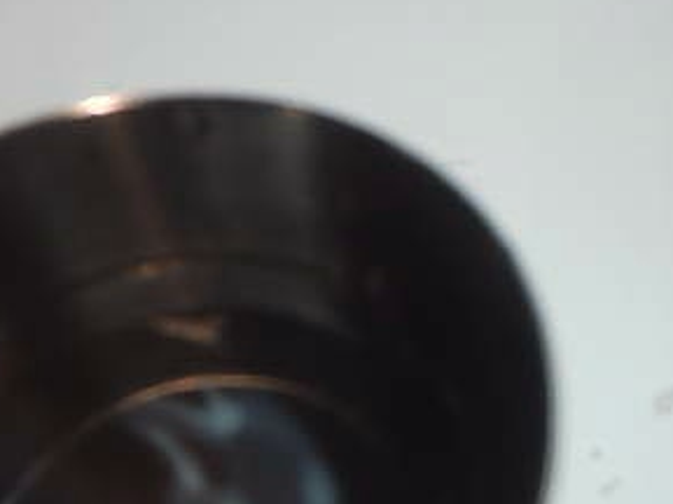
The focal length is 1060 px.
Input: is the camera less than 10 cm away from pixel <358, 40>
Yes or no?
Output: no
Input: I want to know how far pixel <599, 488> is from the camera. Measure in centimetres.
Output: Maybe 17.6 cm.
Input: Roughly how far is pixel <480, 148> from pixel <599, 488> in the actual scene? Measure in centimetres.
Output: My estimate is 8.6 cm.
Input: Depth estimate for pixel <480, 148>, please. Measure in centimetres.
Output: It's about 23.4 cm away.
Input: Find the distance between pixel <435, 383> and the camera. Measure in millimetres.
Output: 185 mm.
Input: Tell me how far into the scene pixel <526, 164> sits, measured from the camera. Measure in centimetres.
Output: That's 22.9 cm.
